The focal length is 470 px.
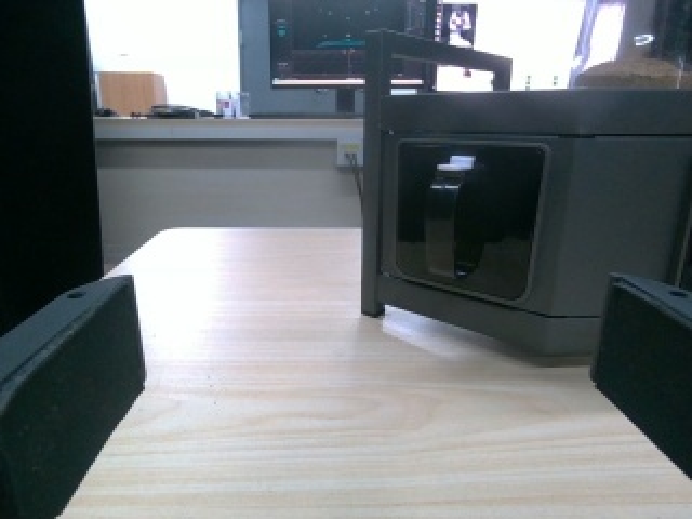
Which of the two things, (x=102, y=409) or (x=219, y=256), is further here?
(x=219, y=256)

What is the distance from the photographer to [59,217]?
122.8 cm

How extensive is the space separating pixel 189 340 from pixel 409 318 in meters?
0.149

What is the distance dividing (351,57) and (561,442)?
5.945 ft

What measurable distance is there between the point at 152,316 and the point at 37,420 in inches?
10.77

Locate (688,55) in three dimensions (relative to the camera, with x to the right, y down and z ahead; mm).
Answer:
(173, -104, 247)

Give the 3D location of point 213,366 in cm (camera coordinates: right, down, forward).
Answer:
(-7.4, 6.0, 25.7)

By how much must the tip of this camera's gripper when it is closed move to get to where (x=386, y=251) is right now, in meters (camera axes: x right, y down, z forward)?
(0.022, -0.012, 0.197)

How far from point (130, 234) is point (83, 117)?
50.1 cm

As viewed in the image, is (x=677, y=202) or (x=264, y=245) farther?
(x=264, y=245)

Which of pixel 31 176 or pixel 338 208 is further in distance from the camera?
pixel 338 208

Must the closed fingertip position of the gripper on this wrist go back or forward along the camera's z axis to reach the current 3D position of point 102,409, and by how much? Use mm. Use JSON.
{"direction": "back", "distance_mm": 35}

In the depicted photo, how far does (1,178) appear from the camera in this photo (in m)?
1.188

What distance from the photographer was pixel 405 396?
0.237 m

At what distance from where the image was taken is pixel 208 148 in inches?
60.20

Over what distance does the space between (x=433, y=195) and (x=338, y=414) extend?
12.8 centimetres

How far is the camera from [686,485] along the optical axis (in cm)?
18.5

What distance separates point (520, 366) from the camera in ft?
0.891

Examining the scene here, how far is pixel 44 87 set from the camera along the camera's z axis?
45.27 inches

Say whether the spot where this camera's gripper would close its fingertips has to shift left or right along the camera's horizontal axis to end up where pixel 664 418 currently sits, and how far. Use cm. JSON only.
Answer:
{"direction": "right", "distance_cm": 5.1}

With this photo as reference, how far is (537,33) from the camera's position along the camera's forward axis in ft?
5.797

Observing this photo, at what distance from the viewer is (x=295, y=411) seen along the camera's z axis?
0.220 m

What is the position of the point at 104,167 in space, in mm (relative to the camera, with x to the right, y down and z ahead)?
(-805, -307, 1516)

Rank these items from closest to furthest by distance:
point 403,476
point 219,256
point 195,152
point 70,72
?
1. point 403,476
2. point 219,256
3. point 70,72
4. point 195,152

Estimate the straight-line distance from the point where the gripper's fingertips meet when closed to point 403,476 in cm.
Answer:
10.6

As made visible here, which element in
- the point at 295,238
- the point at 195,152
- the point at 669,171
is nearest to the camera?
the point at 669,171

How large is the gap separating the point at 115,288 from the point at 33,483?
0.114ft
